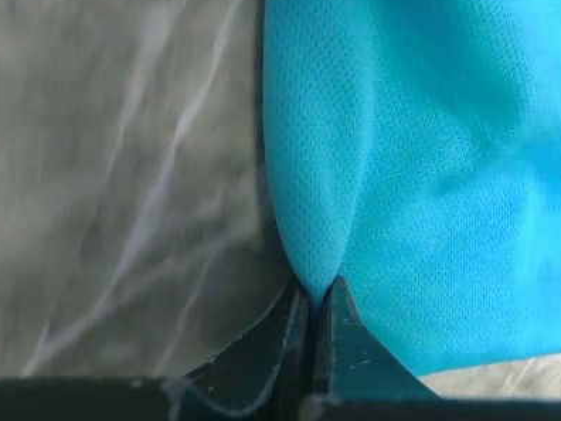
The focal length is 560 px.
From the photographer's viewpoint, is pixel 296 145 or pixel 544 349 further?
pixel 544 349

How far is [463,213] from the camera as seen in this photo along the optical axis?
16.4cm

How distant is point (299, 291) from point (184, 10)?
65 millimetres

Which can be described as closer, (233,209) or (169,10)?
(169,10)

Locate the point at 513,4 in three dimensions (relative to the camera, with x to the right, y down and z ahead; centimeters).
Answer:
(6.0, -5.3, 13.7)

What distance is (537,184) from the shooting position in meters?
0.175

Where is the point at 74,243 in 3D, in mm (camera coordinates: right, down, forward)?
(-42, 7, 118)

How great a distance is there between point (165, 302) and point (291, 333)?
0.044 metres

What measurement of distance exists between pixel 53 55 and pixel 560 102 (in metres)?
0.136

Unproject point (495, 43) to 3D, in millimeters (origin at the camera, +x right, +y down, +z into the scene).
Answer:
(55, -43, 136)

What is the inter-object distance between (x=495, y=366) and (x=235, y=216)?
15.4 centimetres

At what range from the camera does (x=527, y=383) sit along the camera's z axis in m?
0.253

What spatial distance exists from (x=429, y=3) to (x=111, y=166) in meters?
0.082

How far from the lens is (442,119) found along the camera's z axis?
0.481ft

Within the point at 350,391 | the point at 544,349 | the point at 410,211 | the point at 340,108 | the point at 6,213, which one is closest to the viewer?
the point at 350,391

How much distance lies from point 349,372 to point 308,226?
0.189 feet

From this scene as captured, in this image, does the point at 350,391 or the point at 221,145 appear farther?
the point at 221,145

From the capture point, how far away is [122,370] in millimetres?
135

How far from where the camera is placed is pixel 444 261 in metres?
0.167

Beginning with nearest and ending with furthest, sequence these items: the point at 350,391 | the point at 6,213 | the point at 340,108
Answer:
the point at 350,391
the point at 6,213
the point at 340,108

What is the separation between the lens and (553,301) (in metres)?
0.199

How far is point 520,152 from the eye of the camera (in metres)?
0.161

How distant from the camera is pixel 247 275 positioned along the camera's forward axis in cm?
14.3
